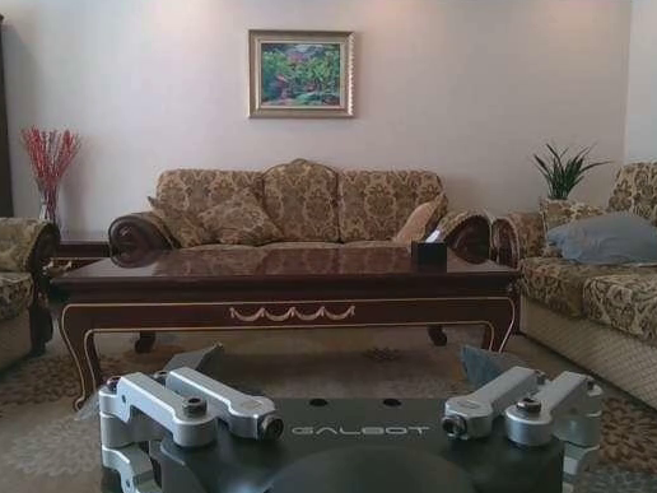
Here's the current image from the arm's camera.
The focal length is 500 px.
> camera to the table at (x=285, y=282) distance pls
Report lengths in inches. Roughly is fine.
approximately 70 in
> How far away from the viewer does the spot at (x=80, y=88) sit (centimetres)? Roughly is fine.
approximately 363 cm
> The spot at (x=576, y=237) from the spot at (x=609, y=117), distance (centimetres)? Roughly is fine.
approximately 219 cm
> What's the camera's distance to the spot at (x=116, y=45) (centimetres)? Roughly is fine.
approximately 361 cm
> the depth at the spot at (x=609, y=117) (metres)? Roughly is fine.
approximately 3.96 m
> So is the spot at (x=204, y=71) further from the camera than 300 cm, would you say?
yes
